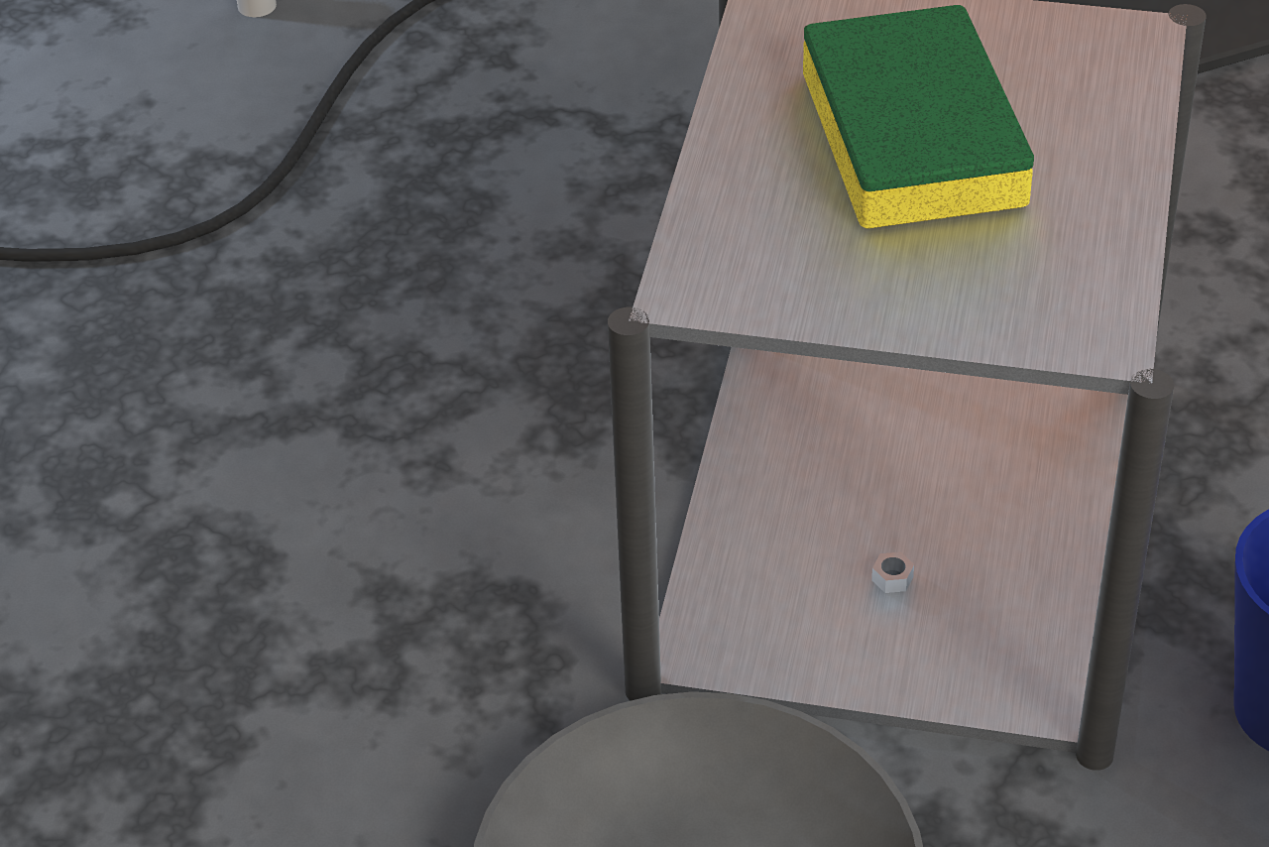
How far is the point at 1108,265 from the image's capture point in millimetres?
972

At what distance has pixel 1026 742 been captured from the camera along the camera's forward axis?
3.538 ft

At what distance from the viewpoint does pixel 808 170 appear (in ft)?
3.338

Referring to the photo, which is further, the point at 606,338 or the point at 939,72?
the point at 606,338

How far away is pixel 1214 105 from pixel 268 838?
65.9cm

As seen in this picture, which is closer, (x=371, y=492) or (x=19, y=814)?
(x=19, y=814)

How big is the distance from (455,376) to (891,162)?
0.335m

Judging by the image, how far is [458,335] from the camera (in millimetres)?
1271

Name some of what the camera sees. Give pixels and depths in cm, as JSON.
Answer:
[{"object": "sponge", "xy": [916, 116], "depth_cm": 99.9}]

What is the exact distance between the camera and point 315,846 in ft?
3.455

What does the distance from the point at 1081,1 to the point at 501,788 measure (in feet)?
2.079

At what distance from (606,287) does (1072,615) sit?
1.006 ft

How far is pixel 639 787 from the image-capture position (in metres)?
1.057

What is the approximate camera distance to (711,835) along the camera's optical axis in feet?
3.433

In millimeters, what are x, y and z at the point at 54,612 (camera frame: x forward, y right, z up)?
(1148, -258, -84)

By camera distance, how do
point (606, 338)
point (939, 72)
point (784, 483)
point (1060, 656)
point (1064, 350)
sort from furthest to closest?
1. point (606, 338)
2. point (784, 483)
3. point (1060, 656)
4. point (939, 72)
5. point (1064, 350)

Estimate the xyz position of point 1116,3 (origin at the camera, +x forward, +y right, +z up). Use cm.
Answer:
(143.6, 26.8, 23.3)

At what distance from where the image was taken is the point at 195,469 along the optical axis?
1.209 metres
